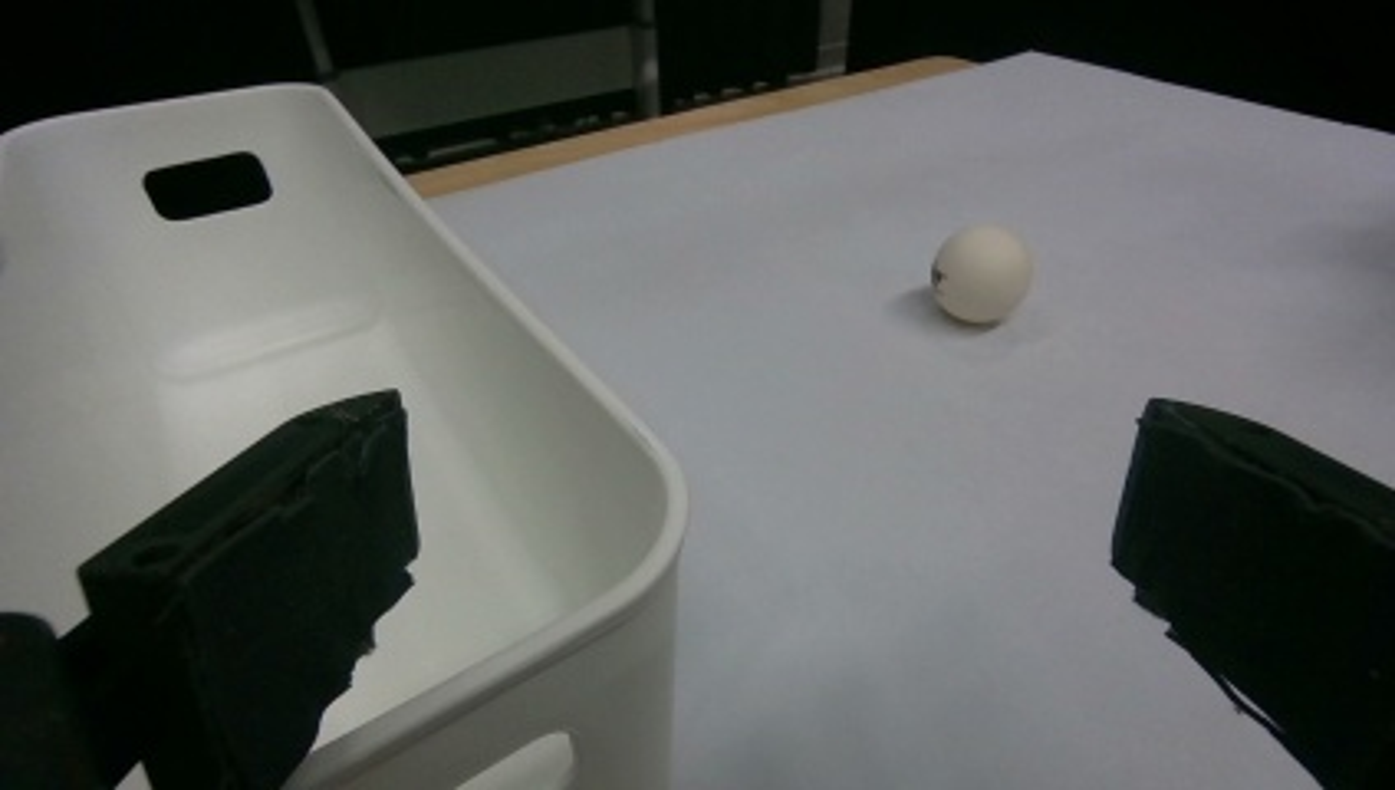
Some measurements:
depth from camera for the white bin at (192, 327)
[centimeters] 28.7 centimeters
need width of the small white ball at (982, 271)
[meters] 0.039 meters
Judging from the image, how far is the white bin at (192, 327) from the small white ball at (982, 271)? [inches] 12.6 inches
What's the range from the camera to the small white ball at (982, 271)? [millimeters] 286 millimeters
